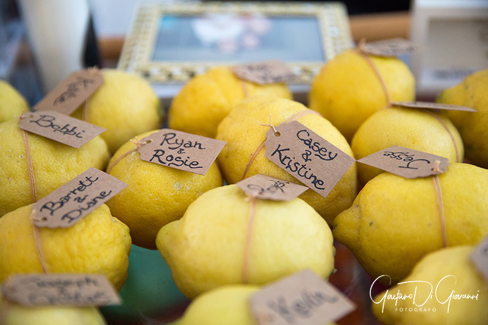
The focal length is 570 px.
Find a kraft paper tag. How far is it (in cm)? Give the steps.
Location: (75, 199)
Edge pixels: (33, 222), (116, 178)
Span in pixels = sqrt((116 - 33)^2 + (222 - 178)^2) = 94 px
Physical span: about 5.4 cm
Depth = focal length * physical span / span in pixels = 570 * 5.4 / 94 = 32.7 cm
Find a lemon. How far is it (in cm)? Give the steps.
Location: (229, 242)
Edge pixels: (157, 247), (332, 237)
Span in pixels = sqrt((332 - 157)^2 + (247 - 237)^2) = 175 px
Physical span: about 9.5 cm
Depth = focal length * physical span / span in pixels = 570 * 9.5 / 175 = 30.9 cm
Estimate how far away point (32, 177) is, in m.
0.364
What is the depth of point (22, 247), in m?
0.316
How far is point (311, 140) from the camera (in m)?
0.365
